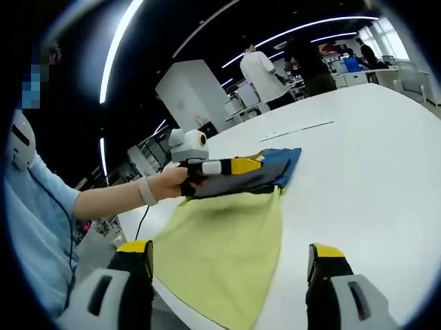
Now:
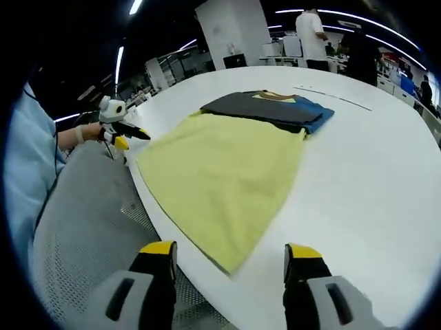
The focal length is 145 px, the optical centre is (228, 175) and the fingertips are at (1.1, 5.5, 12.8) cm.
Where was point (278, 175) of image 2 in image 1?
[265, 241]
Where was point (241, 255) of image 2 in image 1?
[251, 317]
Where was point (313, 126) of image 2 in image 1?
[284, 177]
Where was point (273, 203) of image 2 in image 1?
[267, 266]
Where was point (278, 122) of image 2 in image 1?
[253, 188]
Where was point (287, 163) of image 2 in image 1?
[270, 227]
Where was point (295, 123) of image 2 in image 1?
[268, 183]
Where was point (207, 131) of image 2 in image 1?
[197, 217]
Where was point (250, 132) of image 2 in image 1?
[232, 206]
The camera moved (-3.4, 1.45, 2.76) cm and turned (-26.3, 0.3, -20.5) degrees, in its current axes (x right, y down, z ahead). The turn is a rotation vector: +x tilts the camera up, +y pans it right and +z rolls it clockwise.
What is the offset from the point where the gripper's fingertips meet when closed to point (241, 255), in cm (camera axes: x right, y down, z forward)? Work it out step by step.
Same point in image 1: (251, 317)
Lens distortion: too large to triangulate
Depth ≈ 12.8 cm
Right of the camera ≈ 1.3 cm
Down from the camera ≈ 7.9 cm
From the fingertips = (right, down, depth) - fingertips = (1.3, 7.9, 12.8) - (1.1, 5.5, 12.8) = (0.2, 2.4, 0.0) cm
Between the fingers? no
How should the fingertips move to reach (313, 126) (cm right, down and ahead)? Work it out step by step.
Same point in image 1: (284, 177)
Lens distortion: too large to triangulate
Depth ≈ 22.3 cm
Right of the camera ≈ 15.6 cm
Down from the camera ≈ -9.1 cm
From the fingertips = (right, down, depth) - fingertips = (15.6, -9.1, 22.3) - (1.1, 5.5, 12.8) = (14.5, -14.6, 9.5) cm
Between the fingers? no
